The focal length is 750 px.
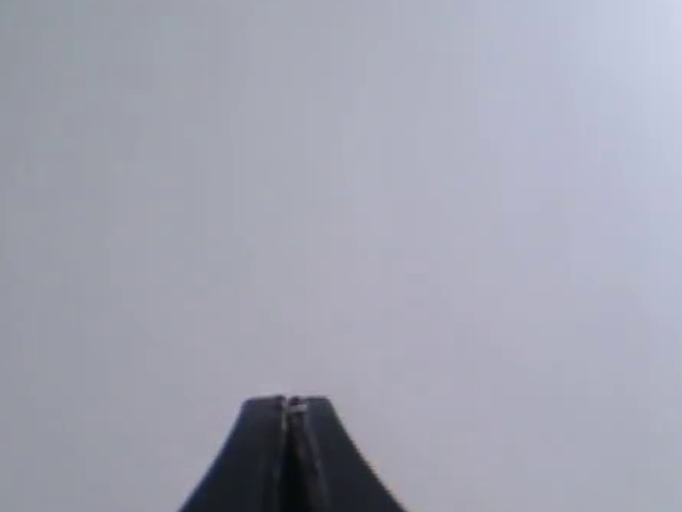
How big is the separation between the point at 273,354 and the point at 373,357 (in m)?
0.054

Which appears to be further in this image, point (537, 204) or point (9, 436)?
point (537, 204)

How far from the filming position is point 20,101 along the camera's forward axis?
0.373m

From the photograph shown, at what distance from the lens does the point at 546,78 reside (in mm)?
431

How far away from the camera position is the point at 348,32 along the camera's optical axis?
0.408 metres

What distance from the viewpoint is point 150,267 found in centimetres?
38.6

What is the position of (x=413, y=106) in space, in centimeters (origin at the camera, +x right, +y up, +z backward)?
(3.9, 8.2, -41.6)

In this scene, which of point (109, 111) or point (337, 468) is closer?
point (337, 468)

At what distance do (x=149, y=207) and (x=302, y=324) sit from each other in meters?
0.102

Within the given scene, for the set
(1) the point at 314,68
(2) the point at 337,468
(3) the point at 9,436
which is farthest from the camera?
(1) the point at 314,68

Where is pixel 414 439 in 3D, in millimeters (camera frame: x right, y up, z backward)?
(39, -99, -412)

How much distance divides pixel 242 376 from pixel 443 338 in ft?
0.365

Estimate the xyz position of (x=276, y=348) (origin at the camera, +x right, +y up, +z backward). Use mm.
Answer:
(-34, -49, -398)

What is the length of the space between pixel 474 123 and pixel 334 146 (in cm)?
7.9

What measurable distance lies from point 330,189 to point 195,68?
96 millimetres

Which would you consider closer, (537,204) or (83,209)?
(83,209)

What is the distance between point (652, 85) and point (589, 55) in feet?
0.131

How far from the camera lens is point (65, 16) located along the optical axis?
0.378 metres

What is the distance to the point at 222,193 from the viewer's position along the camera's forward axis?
39.4cm

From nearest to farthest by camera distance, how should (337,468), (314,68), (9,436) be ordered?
(337,468), (9,436), (314,68)

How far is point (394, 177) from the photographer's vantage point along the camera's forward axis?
41.3 cm

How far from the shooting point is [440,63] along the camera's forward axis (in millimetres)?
419

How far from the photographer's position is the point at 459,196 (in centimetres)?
42.1
